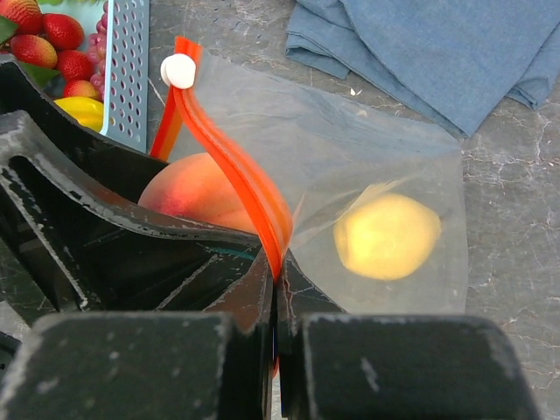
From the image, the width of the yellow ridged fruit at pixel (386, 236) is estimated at 8.2 centimetres.
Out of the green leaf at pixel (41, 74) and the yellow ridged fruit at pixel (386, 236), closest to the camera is the yellow ridged fruit.
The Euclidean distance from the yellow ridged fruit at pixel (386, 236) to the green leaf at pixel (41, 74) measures 38.1 centimetres.
